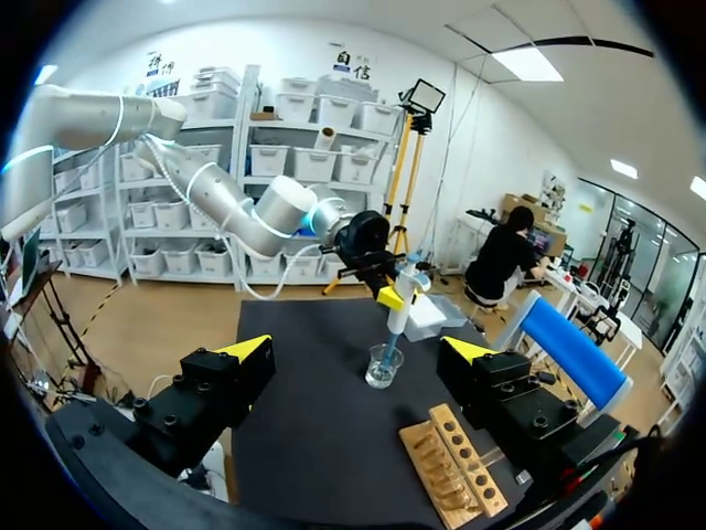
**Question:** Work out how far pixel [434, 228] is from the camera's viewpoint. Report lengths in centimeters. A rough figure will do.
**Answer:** Its depth is about 269 centimeters.

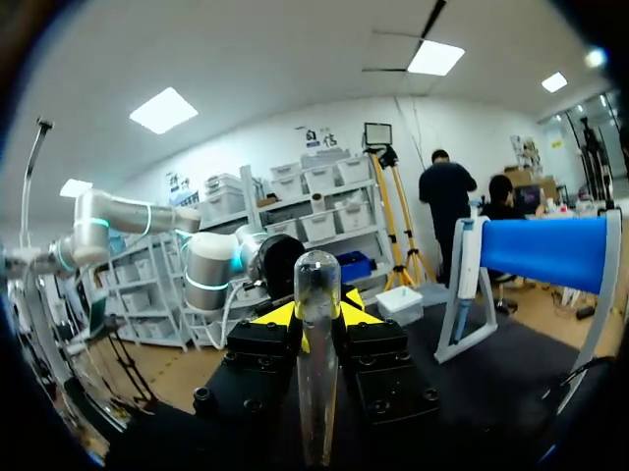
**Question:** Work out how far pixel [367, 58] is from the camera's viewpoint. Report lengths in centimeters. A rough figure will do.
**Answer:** Its depth is about 156 centimeters.

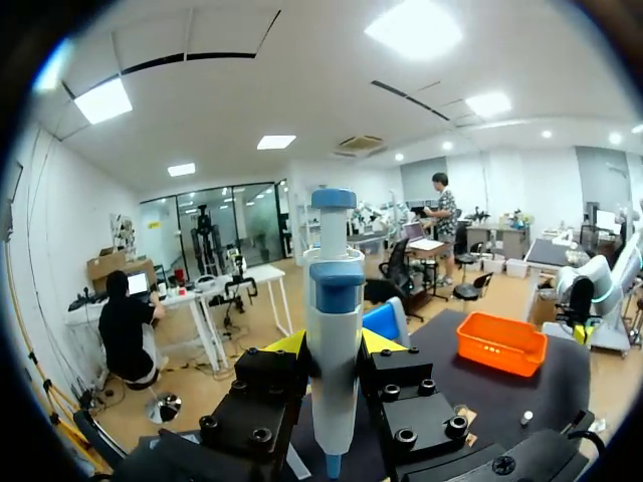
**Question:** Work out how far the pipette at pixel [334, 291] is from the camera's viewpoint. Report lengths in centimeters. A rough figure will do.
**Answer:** Its depth is about 8 centimeters.

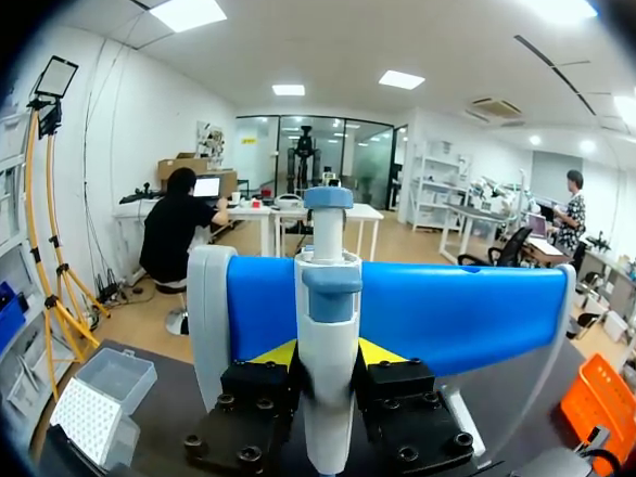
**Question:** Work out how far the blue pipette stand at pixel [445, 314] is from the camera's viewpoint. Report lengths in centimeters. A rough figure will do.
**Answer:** Its depth is about 10 centimeters.

